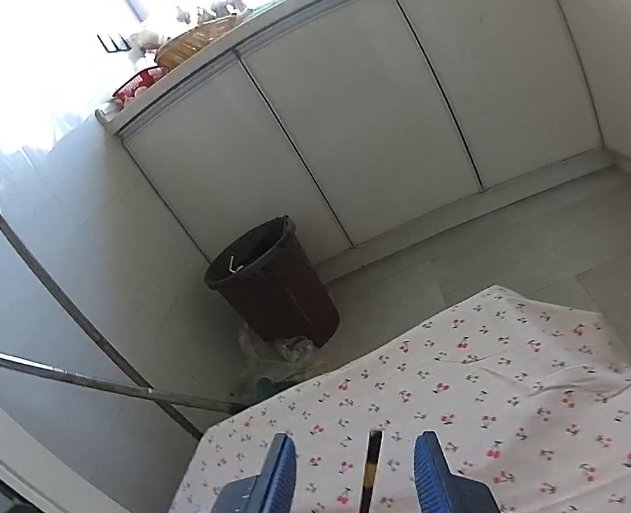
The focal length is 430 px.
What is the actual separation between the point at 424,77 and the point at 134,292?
33.90 inches

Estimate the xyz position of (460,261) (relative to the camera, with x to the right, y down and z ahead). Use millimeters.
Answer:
(377, 4, 1084)

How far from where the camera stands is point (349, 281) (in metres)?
1.281

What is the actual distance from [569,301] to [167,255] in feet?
3.202

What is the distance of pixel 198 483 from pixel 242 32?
981mm

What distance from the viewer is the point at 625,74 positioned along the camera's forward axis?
2.420 feet

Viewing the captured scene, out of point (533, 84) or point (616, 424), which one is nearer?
point (616, 424)

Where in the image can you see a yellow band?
(370,471)

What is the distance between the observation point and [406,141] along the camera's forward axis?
1084 millimetres

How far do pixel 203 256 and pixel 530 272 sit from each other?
902mm

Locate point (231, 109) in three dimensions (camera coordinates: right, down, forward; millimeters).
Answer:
(-219, -390, 1065)

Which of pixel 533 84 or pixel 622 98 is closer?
pixel 622 98

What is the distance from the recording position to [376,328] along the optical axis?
3.391 feet

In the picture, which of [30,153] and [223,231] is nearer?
[30,153]

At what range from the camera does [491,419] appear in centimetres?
35.6

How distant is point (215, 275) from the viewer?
1085 mm

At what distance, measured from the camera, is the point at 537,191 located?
113.0cm

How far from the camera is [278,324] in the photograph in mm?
1033
